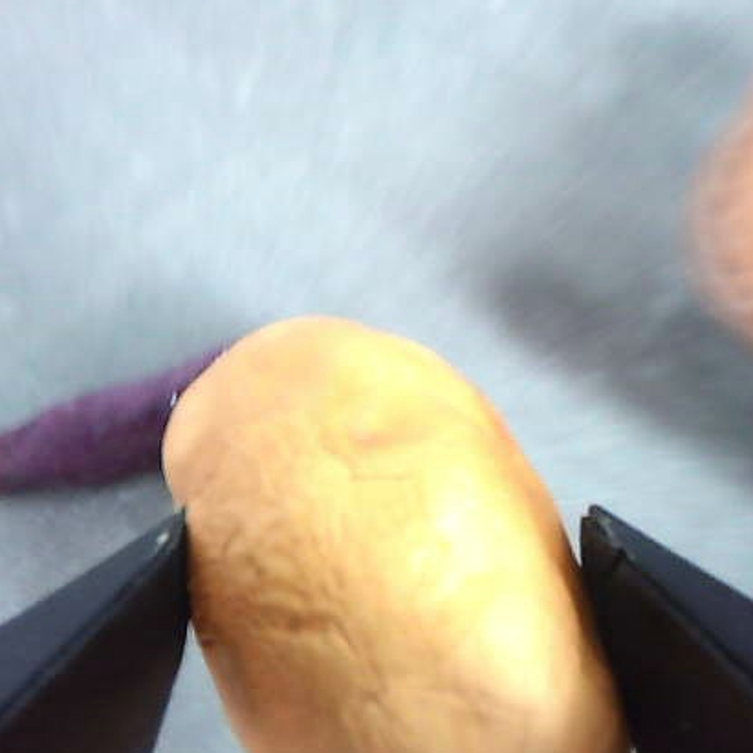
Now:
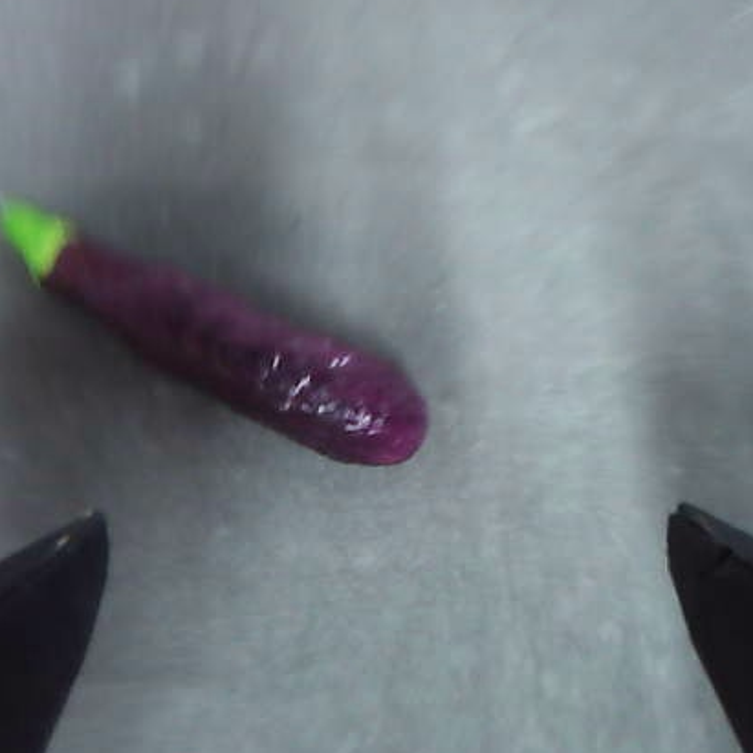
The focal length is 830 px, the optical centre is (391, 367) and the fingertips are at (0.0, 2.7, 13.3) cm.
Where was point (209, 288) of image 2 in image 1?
[94, 393]
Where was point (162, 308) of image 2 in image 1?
[67, 434]
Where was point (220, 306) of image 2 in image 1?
[104, 400]
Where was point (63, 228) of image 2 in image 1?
out of view
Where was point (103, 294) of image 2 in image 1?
[17, 460]
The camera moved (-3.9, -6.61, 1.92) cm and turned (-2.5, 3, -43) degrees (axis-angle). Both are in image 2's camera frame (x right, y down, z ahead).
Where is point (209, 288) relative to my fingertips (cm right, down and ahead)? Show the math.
In image 1: (94, 393)
Lens distortion: small
Corrected for the turn = (94, 393) rotated by (2.5, -3, 43) degrees = (123, 130)
Parallax in y = 130 − 288 = -158 px
Pixels from centre = 130 − 367 = -237 px
Depth = (focal length × move down − pixels from centre × move ahead) ÷ parallax = (830 × (-6.61) − (-237) × 1.92) ÷ (-158) = (-5486.3 − (-455.04)) ÷ (-158) = -5031.26 ÷ (-158) = 31.8 cm
Right of the camera = (x − centre x) × depth ÷ focal length = (209 − 391) × 31.8 ÷ 830 = -7.0 cm
Down from the camera = (y − centre y) × depth ÷ focal length = (288 − 367) × 31.8 ÷ 830 = -3.0 cm
Offset = (right, down, depth) − fingertips = (-7.0, -3.0, 31.8) − (0.0, 2.7, 13.3) = (-7.0, -5.7, 18.5) cm
Between the fingers? no
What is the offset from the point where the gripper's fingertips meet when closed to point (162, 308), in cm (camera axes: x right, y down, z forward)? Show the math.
In image 1: (67, 434)
Lens distortion: small
Corrected for the turn = (67, 434) rotated by (2.5, -3, 43) degrees = (74, 141)
Parallax in y = 141 − 308 = -167 px
Pixels from centre = 141 − 367 = -226 px
Depth = (focal length × move down − pixels from centre × move ahead) ÷ parallax = (830 × (-6.61) − (-226) × 1.92) ÷ (-167) = (-5486.3 − (-433.92)) ÷ (-167) = -5052.38 ÷ (-167) = 30.3 cm
Right of the camera = (x − centre x) × depth ÷ focal length = (162 − 391) × 30.3 ÷ 830 = -8.4 cm
Down from the camera = (y − centre y) × depth ÷ focal length = (308 − 367) × 30.3 ÷ 830 = -2.2 cm
Offset = (right, down, depth) − fingertips = (-8.4, -2.2, 30.3) − (0.0, 2.7, 13.3) = (-8.4, -4.9, 17.0) cm
Between the fingers? no
